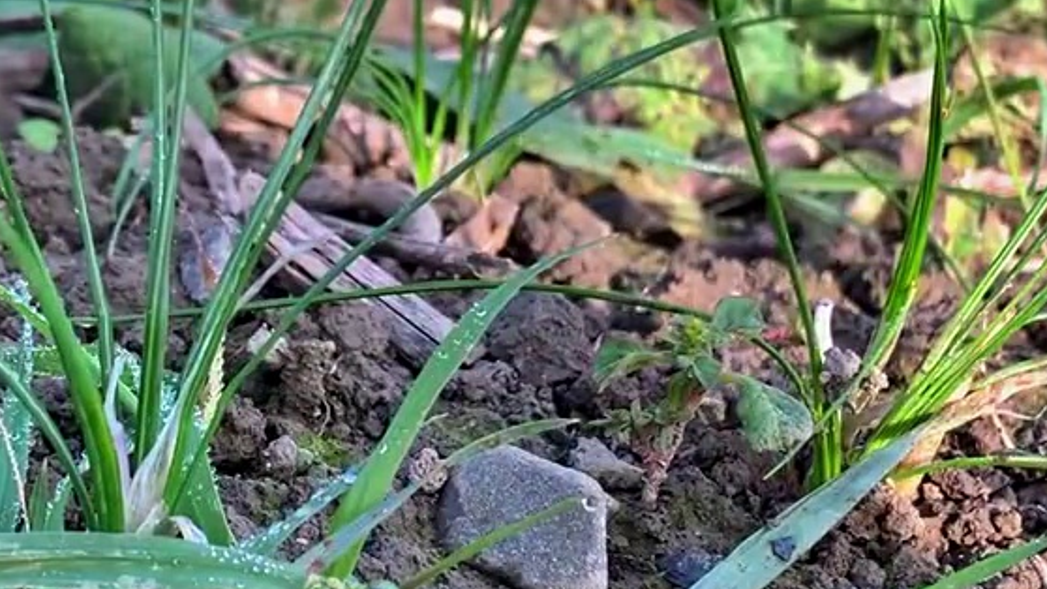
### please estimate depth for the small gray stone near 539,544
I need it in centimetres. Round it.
I'd say 39 centimetres.

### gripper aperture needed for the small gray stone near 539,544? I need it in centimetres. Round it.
Roughly 2 centimetres.

